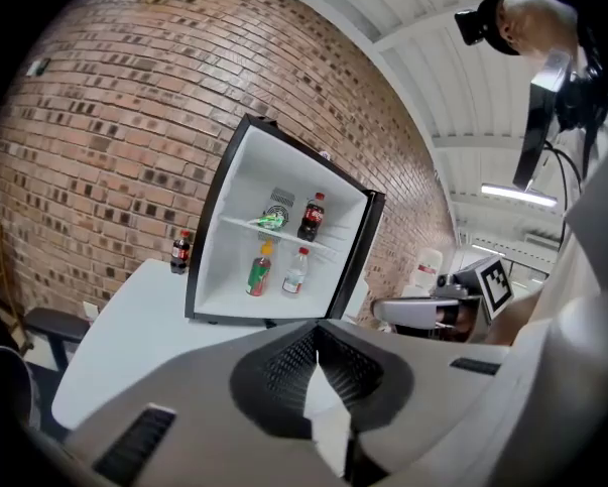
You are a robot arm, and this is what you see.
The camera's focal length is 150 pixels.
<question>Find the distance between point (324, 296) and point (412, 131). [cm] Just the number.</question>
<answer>176.2</answer>
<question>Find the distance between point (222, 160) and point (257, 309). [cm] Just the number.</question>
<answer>36.0</answer>
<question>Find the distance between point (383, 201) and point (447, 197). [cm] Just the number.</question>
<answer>300.9</answer>
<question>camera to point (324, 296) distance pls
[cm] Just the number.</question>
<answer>49.0</answer>
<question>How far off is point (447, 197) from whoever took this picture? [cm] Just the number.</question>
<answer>207.9</answer>
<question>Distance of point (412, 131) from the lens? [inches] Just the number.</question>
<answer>43.2</answer>
